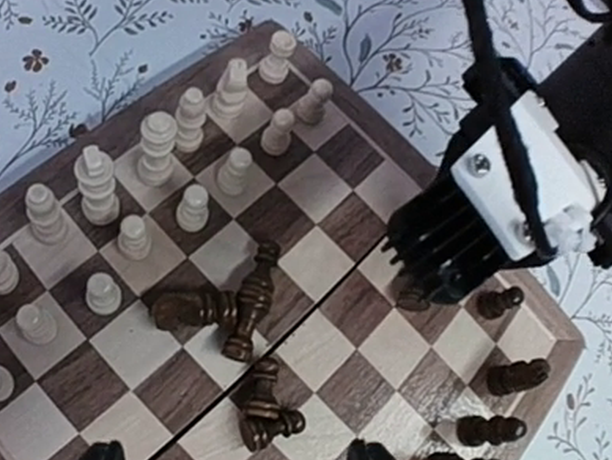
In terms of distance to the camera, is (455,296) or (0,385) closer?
(455,296)

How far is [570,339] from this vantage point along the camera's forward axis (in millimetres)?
301

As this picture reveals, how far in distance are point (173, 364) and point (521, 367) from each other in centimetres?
17.0

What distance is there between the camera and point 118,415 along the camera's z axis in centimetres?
21.5

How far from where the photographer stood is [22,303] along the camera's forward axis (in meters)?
0.22

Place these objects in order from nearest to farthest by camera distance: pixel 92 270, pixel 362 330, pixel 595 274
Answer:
pixel 92 270 → pixel 362 330 → pixel 595 274

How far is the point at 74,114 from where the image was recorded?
28.4 cm

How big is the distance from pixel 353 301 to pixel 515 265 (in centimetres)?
11.7

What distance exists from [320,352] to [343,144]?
0.381 ft

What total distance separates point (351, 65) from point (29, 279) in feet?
0.81

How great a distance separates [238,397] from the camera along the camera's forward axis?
233 mm

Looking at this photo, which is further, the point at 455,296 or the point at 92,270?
the point at 92,270

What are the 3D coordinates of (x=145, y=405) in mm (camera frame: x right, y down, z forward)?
(-69, 78, 220)

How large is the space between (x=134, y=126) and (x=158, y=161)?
3.6 cm

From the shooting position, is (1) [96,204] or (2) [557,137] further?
(1) [96,204]

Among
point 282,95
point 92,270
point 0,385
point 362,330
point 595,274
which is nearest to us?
point 0,385

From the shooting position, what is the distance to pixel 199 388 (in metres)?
0.23

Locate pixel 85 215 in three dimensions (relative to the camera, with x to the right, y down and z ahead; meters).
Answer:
(-0.102, -0.006, 0.236)

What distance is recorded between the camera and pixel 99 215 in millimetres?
233

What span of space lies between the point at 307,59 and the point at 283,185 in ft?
0.29

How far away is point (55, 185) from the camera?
24.2cm

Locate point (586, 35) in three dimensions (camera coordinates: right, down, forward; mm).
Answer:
(288, -188, 469)

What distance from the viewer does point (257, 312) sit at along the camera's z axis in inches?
9.29
